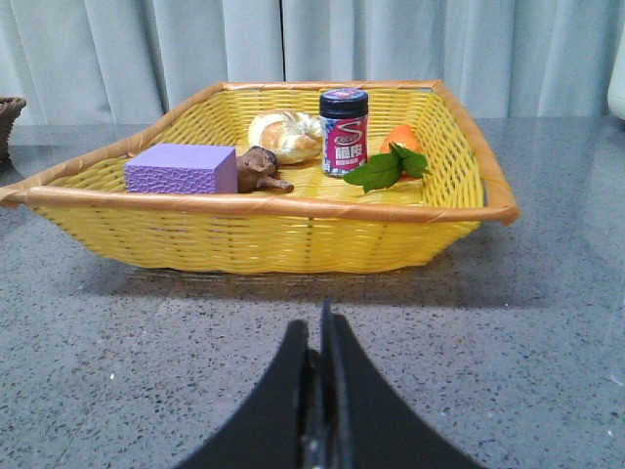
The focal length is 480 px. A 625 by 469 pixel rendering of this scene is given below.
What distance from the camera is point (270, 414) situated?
0.244 ft

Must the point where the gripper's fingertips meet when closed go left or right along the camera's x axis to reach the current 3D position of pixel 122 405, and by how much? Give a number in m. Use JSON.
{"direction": "left", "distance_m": 0.090}

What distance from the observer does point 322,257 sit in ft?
0.933

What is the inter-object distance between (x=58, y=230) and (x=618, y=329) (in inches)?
16.10

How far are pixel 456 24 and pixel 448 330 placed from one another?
1.823 feet

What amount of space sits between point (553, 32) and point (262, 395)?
29.68 inches

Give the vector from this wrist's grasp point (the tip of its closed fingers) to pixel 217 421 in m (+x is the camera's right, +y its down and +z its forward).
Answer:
(-0.044, 0.056, 0.097)

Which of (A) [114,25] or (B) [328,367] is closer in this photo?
(B) [328,367]

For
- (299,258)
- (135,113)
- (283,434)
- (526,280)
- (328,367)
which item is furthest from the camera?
(135,113)

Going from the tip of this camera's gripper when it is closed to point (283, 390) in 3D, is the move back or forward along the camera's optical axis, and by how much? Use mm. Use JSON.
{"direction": "back", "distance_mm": 35}

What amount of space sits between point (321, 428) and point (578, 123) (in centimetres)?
72.8

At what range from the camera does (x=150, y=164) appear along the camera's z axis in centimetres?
31.5

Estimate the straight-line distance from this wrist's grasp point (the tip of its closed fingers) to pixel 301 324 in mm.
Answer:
14

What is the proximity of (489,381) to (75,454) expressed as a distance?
0.186 meters

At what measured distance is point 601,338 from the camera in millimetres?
257

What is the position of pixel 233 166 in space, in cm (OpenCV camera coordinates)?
(-5.6, -4.2, 35.6)

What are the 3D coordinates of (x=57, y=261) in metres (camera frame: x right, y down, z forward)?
(-0.186, 0.028, 0.357)

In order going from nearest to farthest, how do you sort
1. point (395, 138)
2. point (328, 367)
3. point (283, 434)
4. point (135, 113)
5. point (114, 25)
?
point (283, 434) < point (328, 367) < point (395, 138) < point (114, 25) < point (135, 113)

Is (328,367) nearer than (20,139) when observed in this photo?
Yes

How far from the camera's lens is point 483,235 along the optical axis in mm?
371

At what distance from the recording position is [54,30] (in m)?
0.722

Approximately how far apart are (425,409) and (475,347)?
54mm

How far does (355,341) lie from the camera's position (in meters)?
0.100

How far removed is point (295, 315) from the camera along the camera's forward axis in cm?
28.3

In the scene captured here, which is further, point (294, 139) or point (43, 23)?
point (43, 23)

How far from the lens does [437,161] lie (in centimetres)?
43.0

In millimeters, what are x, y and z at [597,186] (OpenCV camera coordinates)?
(274, -35, 462)
